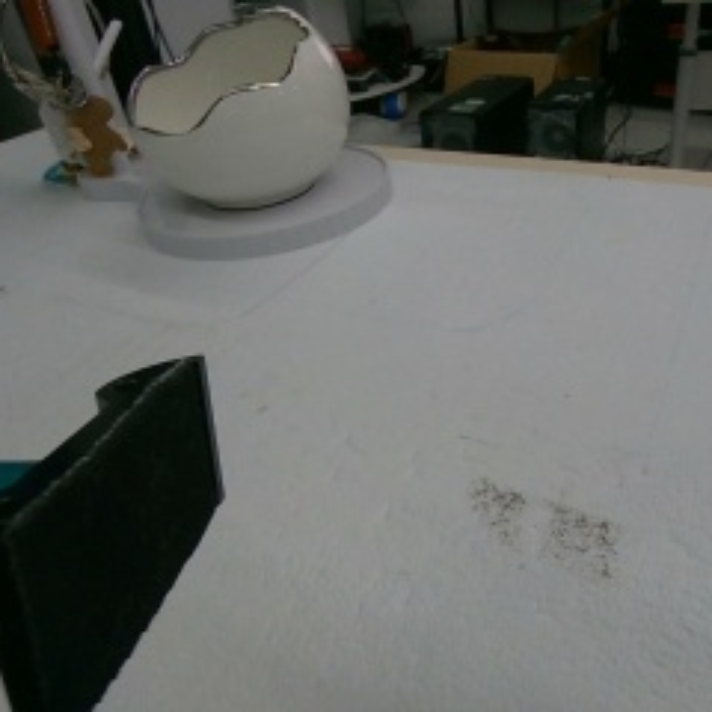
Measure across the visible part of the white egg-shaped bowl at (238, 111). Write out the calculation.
Real span: about 12.3 cm
Edge pixels: (141, 147), (344, 83)
Span in pixels = sqrt((344 - 141)^2 + (147 - 83)^2) = 213 px
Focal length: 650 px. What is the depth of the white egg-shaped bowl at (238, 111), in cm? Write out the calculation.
Depth = focal length * real span / span in pixels = 650 * 12.3 / 213 = 37.5 cm
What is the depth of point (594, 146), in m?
1.823
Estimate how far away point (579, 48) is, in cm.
243.7
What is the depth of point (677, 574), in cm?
18.8
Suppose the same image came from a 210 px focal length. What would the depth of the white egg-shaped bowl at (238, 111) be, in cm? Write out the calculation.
Depth = focal length * real span / span in pixels = 210 * 12.3 / 213 = 12.1 cm
